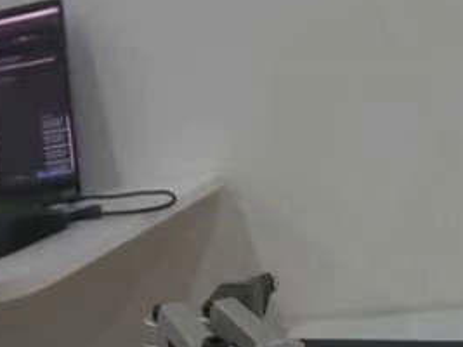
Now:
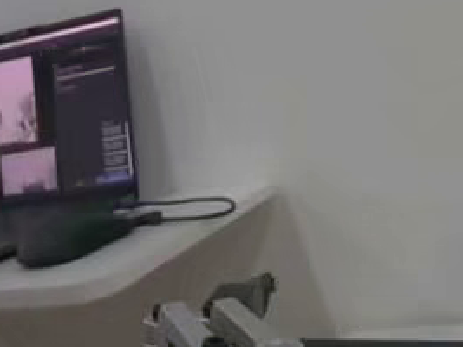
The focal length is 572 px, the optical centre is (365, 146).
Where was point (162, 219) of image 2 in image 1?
[101, 213]
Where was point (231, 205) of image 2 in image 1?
[172, 198]
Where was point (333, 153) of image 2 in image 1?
[280, 146]
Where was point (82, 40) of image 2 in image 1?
[20, 30]
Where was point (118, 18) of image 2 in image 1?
[59, 7]
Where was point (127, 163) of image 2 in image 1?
[69, 157]
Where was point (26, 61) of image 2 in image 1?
out of view
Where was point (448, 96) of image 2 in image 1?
[393, 88]
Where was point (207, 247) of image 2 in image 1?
[153, 241]
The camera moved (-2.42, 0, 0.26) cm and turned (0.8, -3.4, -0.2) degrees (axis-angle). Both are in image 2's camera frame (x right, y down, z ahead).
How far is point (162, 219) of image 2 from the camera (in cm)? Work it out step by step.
In image 1: (101, 213)
Lens distortion: small
With the camera's turn undone = (101, 213) rotated by (-0.8, 3.4, 0.2) degrees = (140, 218)
Shift in x = 140 - 162 = -22 px
Pixels from centre = 140 - 365 = -225 px
Depth = (focal length * move right - pixels from centre * move ahead) / shift = (572 * (-2.42) - (-225) * 0.26) / (-22) = (-1384.24 - (-58.5)) / (-22) = -1325.74 / (-22) = 60.3 cm
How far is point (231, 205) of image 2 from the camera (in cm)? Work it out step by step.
In image 1: (172, 198)
Lens distortion: small
With the camera's turn undone = (172, 198) rotated by (-0.8, 3.4, 0.2) degrees = (209, 204)
Shift in x = 209 - 231 = -22 px
Pixels from centre = 209 - 365 = -156 px
Depth = (focal length * move right - pixels from centre * move ahead) / shift = (572 * (-2.42) - (-156) * 0.26) / (-22) = (-1384.24 - (-40.56)) / (-22) = -1343.68 / (-22) = 61.1 cm
